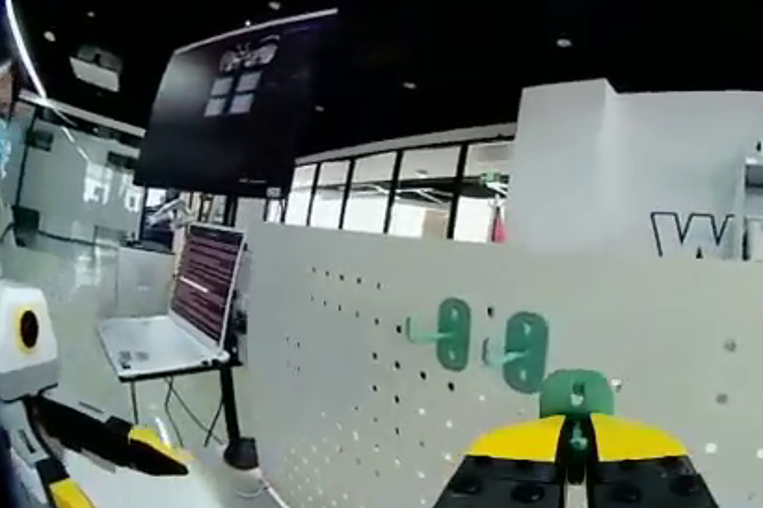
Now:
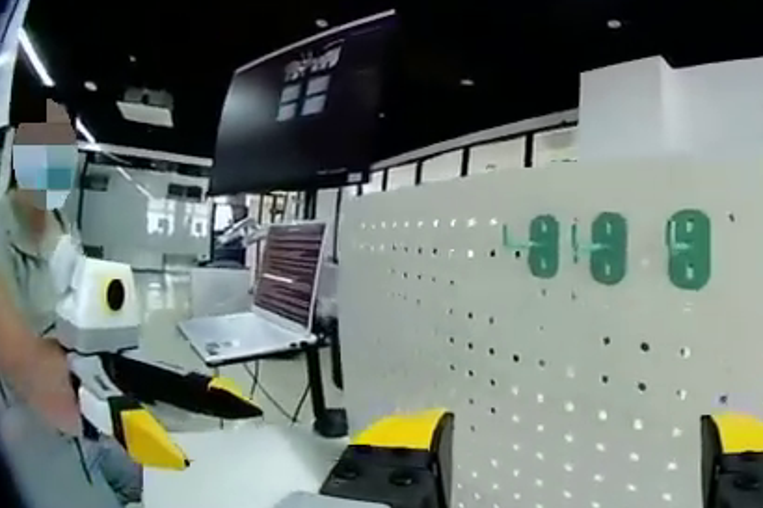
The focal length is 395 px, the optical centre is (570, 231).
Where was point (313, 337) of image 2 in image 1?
[225, 355]
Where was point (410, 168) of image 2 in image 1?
[342, 165]
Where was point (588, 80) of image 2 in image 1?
[530, 97]
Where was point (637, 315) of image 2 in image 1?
hidden
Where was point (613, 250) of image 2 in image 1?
[530, 357]
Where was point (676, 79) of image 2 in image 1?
[619, 104]
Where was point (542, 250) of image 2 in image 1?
[451, 340]
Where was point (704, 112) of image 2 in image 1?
[643, 140]
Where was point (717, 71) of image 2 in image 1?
[661, 101]
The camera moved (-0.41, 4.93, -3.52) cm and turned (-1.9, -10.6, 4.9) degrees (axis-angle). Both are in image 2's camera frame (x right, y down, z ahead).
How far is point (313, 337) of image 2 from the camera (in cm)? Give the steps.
In image 1: (225, 355)
Lens distortion: too large to triangulate
Depth ≈ 64.6 cm
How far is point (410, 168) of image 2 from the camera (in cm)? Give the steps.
In image 1: (342, 165)
Lens distortion: too large to triangulate
Depth ≈ 508.8 cm
